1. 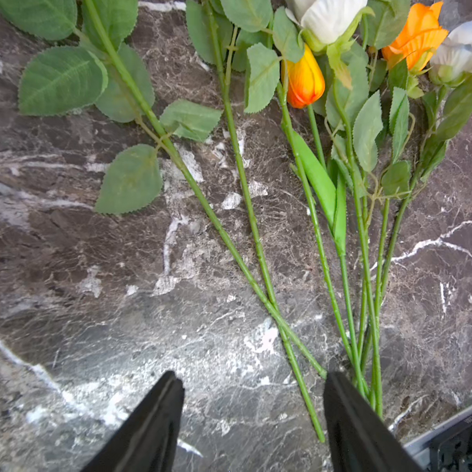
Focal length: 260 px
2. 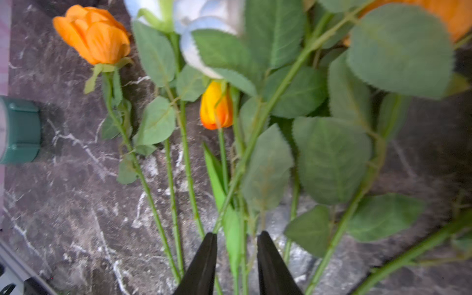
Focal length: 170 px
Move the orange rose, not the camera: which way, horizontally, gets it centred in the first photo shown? Left.
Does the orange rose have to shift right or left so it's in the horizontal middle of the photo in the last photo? Right.
